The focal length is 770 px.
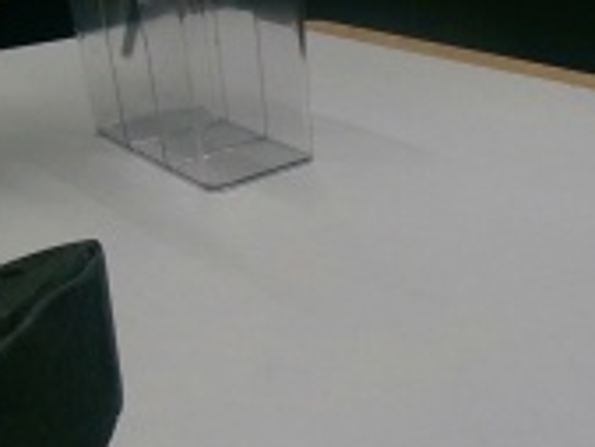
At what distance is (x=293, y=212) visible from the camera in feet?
1.073

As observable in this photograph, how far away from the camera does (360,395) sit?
0.700 ft

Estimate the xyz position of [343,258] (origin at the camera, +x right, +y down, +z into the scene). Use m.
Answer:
(0.018, 0.013, 0.287)

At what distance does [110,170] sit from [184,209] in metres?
0.068

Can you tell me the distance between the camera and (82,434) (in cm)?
7.7

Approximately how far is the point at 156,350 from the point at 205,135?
5.09 inches

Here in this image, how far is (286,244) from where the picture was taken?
300mm

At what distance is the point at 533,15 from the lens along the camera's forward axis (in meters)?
1.667

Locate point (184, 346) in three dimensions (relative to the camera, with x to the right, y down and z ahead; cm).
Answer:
(-3.3, 3.8, 24.3)

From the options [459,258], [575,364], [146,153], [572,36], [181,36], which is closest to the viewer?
[575,364]

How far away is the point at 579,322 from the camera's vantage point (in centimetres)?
23.5

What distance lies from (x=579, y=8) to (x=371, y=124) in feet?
4.733

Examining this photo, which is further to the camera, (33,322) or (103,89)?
(103,89)

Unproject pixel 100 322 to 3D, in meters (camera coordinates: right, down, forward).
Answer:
(-0.020, 0.010, 0.082)

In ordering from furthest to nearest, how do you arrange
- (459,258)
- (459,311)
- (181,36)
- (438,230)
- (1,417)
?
(181,36) → (438,230) → (459,258) → (459,311) → (1,417)

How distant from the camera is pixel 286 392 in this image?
218 mm

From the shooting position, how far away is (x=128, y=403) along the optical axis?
0.723 ft

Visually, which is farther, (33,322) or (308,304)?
(308,304)

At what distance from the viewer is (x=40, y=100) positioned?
1.645ft

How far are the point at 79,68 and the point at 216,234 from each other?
1.002 feet

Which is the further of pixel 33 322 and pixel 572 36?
pixel 572 36

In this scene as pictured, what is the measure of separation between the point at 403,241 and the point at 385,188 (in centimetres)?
5.4

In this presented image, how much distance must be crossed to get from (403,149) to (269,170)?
0.071 m
